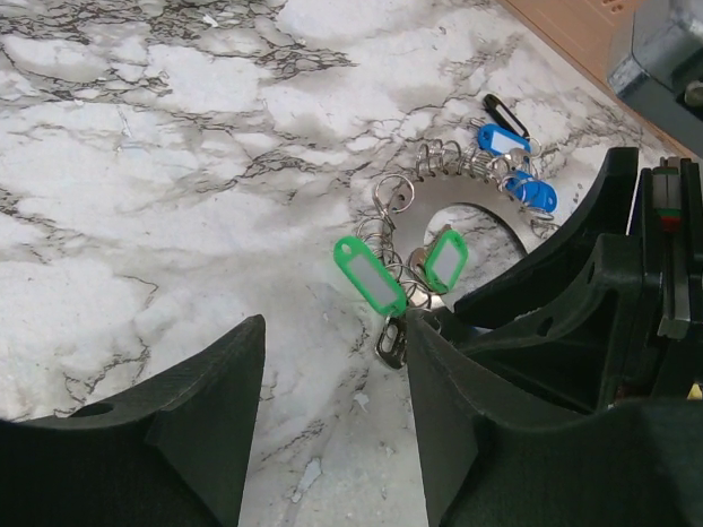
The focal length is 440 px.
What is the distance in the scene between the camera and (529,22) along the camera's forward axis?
15.87 inches

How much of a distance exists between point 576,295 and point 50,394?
0.636 ft

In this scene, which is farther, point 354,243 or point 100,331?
point 354,243

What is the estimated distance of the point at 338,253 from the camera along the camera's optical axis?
0.752ft

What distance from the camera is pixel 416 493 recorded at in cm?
21.0

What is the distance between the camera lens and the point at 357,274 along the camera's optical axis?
0.745ft

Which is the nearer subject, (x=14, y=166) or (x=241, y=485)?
(x=241, y=485)

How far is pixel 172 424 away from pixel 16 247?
0.14 m

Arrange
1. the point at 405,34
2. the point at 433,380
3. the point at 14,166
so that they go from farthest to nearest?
1. the point at 405,34
2. the point at 14,166
3. the point at 433,380

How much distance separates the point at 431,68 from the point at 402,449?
0.26m

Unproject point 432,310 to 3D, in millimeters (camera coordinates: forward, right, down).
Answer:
(246, 45, 26)

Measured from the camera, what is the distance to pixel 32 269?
173mm

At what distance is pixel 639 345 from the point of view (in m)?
0.14

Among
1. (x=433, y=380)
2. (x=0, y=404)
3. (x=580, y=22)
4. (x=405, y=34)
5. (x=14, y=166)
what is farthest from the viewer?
(x=580, y=22)

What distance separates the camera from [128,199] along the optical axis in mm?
198

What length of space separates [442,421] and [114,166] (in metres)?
0.18

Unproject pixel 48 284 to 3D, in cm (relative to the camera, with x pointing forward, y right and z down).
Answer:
(17.3, -11.9, 0.8)

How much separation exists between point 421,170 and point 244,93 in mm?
116

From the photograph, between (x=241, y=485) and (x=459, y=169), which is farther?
(x=459, y=169)

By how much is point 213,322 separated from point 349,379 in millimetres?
70

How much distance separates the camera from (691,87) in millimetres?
107

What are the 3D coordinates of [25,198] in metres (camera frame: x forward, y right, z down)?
(0.180, -0.133, -0.026)

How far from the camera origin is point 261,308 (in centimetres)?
20.8
